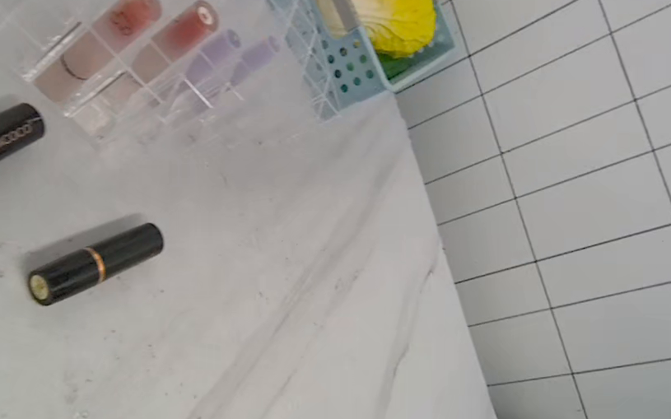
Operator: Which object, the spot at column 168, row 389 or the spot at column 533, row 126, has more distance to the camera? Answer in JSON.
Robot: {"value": "spot at column 533, row 126"}
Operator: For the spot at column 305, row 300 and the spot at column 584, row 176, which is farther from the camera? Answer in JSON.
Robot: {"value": "spot at column 584, row 176"}
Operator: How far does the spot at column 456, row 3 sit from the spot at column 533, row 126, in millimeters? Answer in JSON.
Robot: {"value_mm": 195}
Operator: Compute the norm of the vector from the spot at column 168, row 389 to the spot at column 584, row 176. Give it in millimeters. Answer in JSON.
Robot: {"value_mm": 578}
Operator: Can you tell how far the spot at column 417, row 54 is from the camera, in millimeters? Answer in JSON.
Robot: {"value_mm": 748}
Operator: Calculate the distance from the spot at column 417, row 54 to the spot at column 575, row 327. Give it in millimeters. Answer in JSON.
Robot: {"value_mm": 385}
